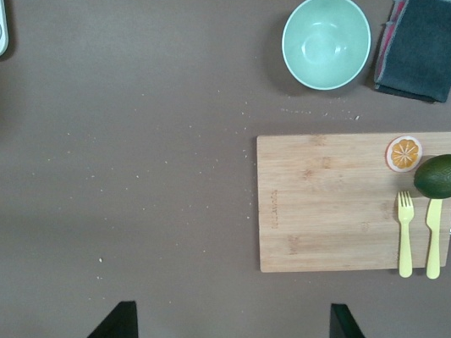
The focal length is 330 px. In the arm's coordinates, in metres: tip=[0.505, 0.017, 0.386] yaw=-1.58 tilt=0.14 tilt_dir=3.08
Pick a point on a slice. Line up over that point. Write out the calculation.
Slice: pixel (404, 152)
Going straight down, the gripper lands at: (250, 169)
Error right in the image ≈ 0.243 m
Error up in the image ≈ 0.028 m
Image right, in the arm's axes = (cos(yaw), sin(yaw)) = (cos(-1.58), sin(-1.58)) = (-0.009, -1.000)
Image up, in the arm's axes = (-sin(yaw), cos(yaw)) = (1.000, -0.009)
Move = error right × image right + error up × image up = 0.243 × (-0.009, -1.000) + 0.028 × (1.000, -0.009) = (0.026, -0.243) m
New position = tip + move = (0.505, 0.017) + (0.026, -0.243) = (0.531, -0.226) m
Length of the move = √(0.026² + (-0.243)²) = 0.244 m
Already lined up (within 0.02 m)? 0.244 ≥ 0.02, so no
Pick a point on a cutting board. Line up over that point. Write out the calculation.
Cutting board: pixel (328, 186)
Going straight down, the gripper lands at: (250, 169)
Error right in the image ≈ 0.126 m
Error up in the image ≈ -0.028 m
Image right, in the arm's axes = (cos(yaw), sin(yaw)) = (cos(-1.58), sin(-1.58)) = (-0.009, -1.000)
Image up, in the arm's axes = (-sin(yaw), cos(yaw)) = (1.000, -0.009)
Move = error right × image right + error up × image up = 0.126 × (-0.009, -1.000) + (-0.028) × (1.000, -0.009) = (-0.029, -0.126) m
New position = tip + move = (0.505, 0.017) + (-0.029, -0.126) = (0.476, -0.109) m
Length of the move = √((-0.029)² + (-0.126)²) = 0.129 m
Already lined up (within 0.02 m)? 0.129 ≥ 0.02, so no
